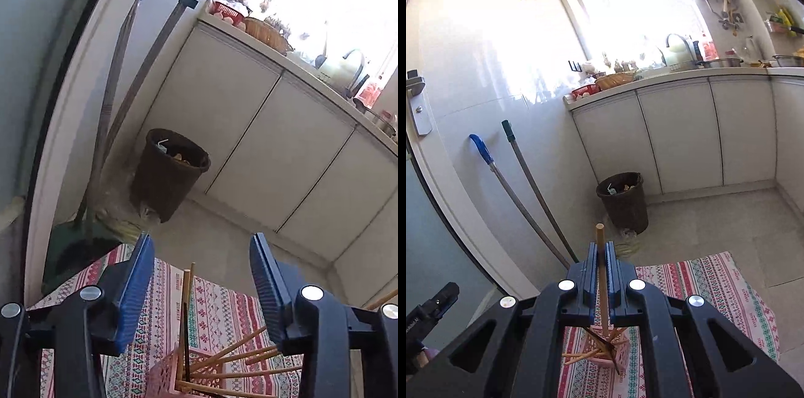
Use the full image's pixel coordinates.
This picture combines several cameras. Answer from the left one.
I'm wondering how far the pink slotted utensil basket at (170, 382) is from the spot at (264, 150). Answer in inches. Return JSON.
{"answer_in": 40.1}
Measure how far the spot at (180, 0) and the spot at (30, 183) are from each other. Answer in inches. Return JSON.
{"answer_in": 15.5}
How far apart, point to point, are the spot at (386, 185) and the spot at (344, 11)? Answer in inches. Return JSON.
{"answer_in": 45.1}
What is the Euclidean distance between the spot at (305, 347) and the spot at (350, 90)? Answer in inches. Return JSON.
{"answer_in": 64.5}
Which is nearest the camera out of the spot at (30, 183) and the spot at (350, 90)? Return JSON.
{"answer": "spot at (30, 183)"}
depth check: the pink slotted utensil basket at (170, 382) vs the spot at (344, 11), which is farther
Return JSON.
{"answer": "spot at (344, 11)"}
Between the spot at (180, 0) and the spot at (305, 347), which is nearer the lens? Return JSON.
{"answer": "spot at (305, 347)"}
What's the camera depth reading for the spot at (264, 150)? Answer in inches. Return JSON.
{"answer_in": 45.1}
